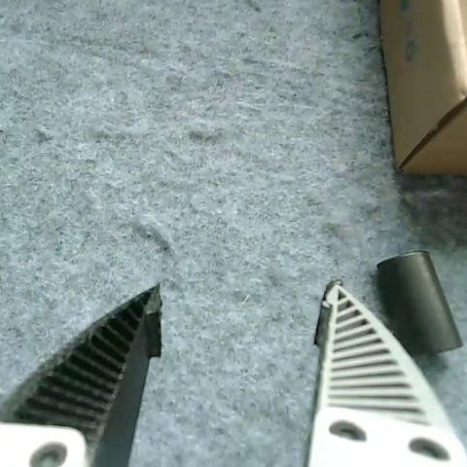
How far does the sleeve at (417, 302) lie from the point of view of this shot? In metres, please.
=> 0.150 metres.
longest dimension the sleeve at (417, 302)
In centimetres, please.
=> About 3.4 centimetres, I think.
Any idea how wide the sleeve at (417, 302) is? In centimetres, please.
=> Just about 2.1 centimetres.
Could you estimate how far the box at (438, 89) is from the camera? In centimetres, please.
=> Somewhere near 14.0 centimetres.
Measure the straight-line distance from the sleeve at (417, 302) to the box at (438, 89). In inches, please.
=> ~2.7 inches
